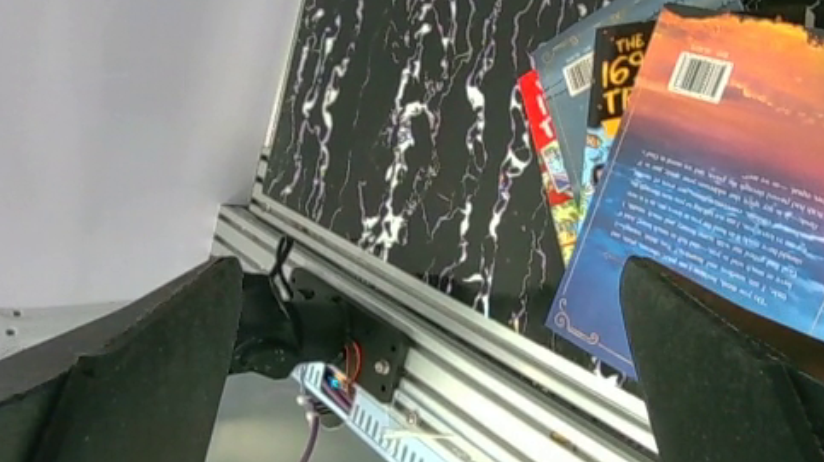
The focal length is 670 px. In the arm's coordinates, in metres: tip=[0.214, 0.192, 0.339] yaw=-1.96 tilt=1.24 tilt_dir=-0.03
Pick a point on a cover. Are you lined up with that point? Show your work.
Cover: at (773, 225)
Going straight down, the gripper lands at: (808, 295)
Error right in the image ~ -0.013 m
Error up in the image ~ 0.036 m
Image right, in the arm's axes = (cos(yaw), sin(yaw)) = (cos(-1.96), sin(-1.96)) = (-0.379, -0.925)
Image up, in the arm's axes = (-sin(yaw), cos(yaw)) = (0.925, -0.379)
Move = error right * image right + error up * image up = -0.013 * (-0.379, -0.925) + 0.036 * (0.925, -0.379) = (0.038, -0.002) m
Goal = tip + move = (0.214, 0.192) + (0.038, -0.002) = (0.252, 0.190) m
Length of the move = sqrt(0.038**2 + (-0.002)**2) = 0.038 m
Lined up (within 0.02 m)? 0.038 >= 0.02, so no
